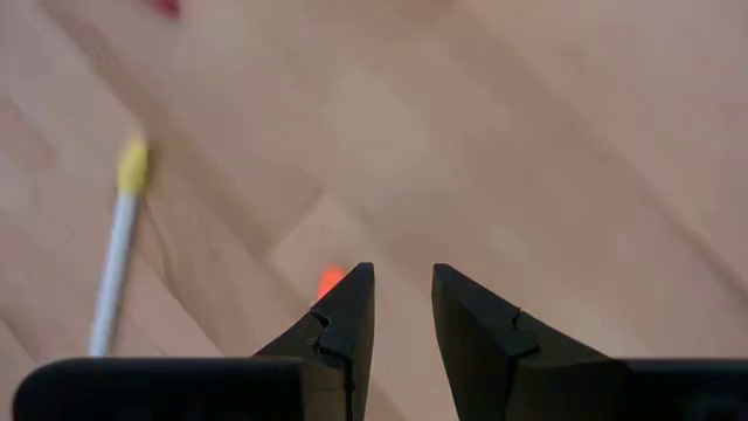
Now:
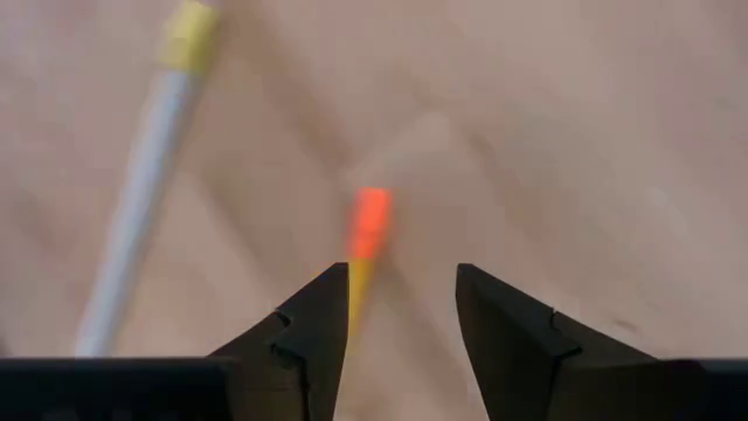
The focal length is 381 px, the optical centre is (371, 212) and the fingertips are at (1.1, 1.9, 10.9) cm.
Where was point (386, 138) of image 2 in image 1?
[293, 220]
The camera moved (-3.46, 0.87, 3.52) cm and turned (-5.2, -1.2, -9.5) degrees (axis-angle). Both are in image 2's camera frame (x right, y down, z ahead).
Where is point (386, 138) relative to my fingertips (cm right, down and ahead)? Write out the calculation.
Match in image 1: (293, 220)
Lens distortion: small
Corrected for the turn = (293, 220) rotated by (5.2, 1.2, 9.5) degrees = (304, 173)
Disparity in x = 304 − 386 = -82 px
Pixels from centre = 304 − 371 = -67 px
Depth = (focal length × move right − pixels from centre × move ahead) ÷ disparity = (381 × (-3.46) − (-67) × 3.52) ÷ (-82) = (-1318.26 − (-235.84)) ÷ (-82) = -1082.42 ÷ (-82) = 13.2 cm
Right of the camera = (x − centre x) × depth ÷ focal length = (386 − 371) × 13.2 ÷ 381 = 0.5 cm
Down from the camera = (y − centre y) × depth ÷ focal length = (138 − 212) × 13.2 ÷ 381 = -2.6 cm
From the fingertips = (right, down, depth) − fingertips = (0.5, -2.6, 13.2) − (1.1, 1.9, 10.9) = (-0.6, -4.5, 2.3) cm
Would closing now pinch that exact spot? no
